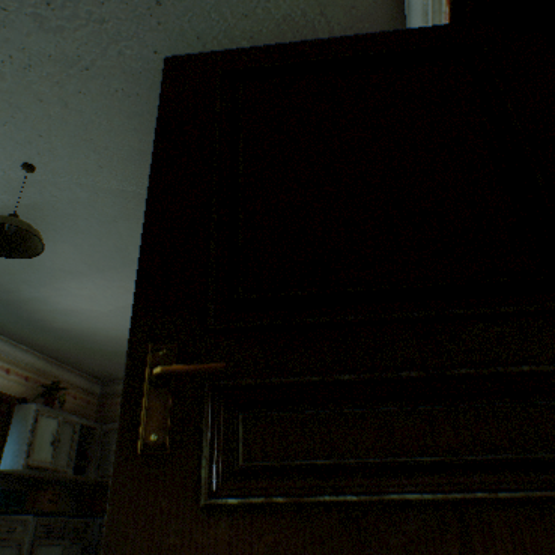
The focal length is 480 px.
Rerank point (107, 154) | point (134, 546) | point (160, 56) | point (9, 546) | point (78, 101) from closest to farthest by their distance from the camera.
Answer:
point (134, 546) < point (160, 56) < point (78, 101) < point (107, 154) < point (9, 546)

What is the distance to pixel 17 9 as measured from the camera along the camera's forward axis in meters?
2.36

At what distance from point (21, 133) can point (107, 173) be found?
26.2 inches

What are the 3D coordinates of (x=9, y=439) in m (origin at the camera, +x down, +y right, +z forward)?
(2.17, -3.67, 6.62)

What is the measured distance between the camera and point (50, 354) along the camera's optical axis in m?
7.41

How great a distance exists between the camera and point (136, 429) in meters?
1.07

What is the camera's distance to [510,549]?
3.07 ft

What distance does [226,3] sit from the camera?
2411 millimetres

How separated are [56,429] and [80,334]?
1472mm

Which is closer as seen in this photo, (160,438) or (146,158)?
(160,438)

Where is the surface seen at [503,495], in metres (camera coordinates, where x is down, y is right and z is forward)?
(0.39, 0.41, 0.96)

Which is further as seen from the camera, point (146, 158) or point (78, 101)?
point (146, 158)

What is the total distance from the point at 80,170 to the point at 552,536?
3555mm

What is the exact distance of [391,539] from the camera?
95 cm

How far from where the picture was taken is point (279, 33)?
102 inches

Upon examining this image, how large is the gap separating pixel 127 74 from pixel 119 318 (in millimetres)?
4016

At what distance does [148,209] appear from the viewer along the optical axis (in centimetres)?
133

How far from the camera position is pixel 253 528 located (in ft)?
3.20

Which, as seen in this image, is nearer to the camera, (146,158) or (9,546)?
(146,158)

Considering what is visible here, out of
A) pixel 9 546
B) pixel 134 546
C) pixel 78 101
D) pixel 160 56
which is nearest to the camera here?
pixel 134 546

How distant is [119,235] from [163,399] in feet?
11.9

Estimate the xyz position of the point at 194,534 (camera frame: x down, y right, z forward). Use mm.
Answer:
(487, -164, 977)

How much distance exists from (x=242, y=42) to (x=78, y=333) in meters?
5.21
